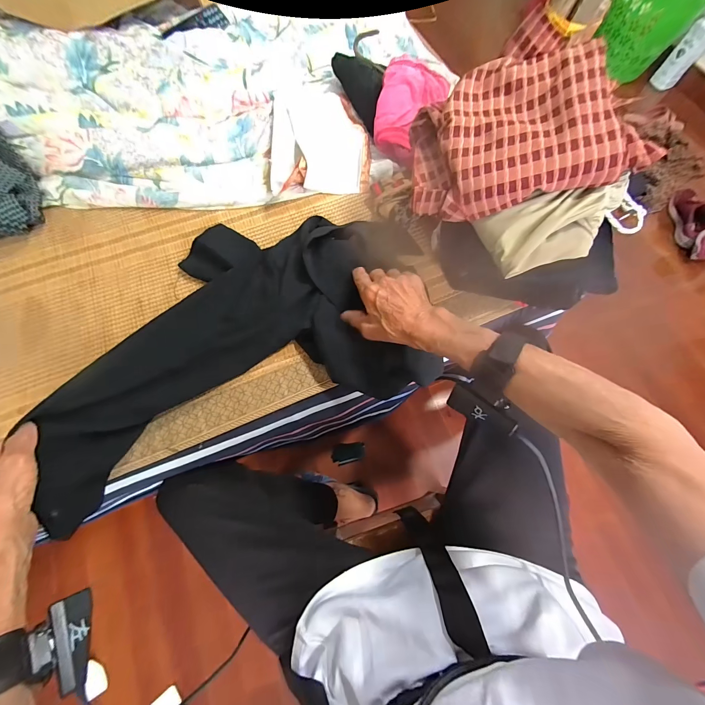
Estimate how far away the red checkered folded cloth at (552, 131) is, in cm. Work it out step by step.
Endpoints: (415, 211), (660, 147)
Physical size ≈ 29.1 cm
Size in the image = sqrt((660 - 415)^2 + (211 - 147)^2) = 253 px
Focal length ≈ 310 px
Distance from the camera = focal length * physical size / size in the image = 310 * 29.1 / 253 = 35.7 cm
